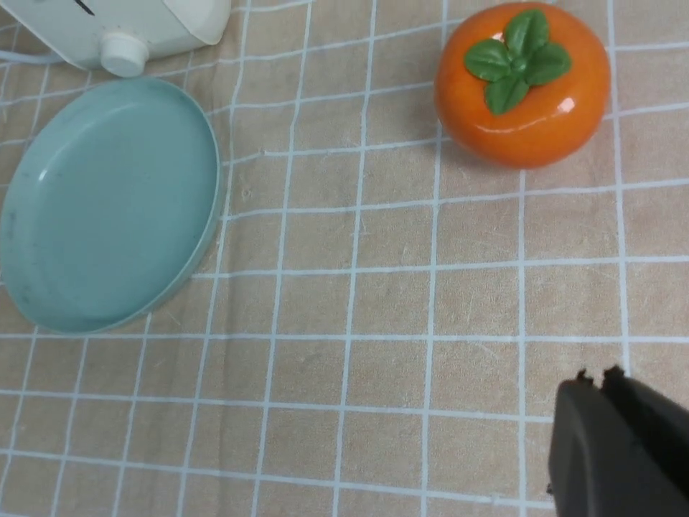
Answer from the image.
Out of the spot at x=73, y=446 and the spot at x=399, y=431, the one further from the camera is the spot at x=73, y=446.
distance from the spot at x=399, y=431 to the spot at x=662, y=35 is roughly 254 millimeters
Seen from the camera, the spot at x=72, y=78 lies at a depth of 534 millimeters.
From the viewpoint of this photo, the spot at x=391, y=411 is 347 millimeters away.
The camera's distance to the spot at x=67, y=383 comes out to 440 millimeters.
The spot at x=662, y=35 has a depth from the camera of 353 millimeters.
The straight-line distance between the spot at x=374, y=122 and the spot at x=73, y=446 is 284 millimeters.
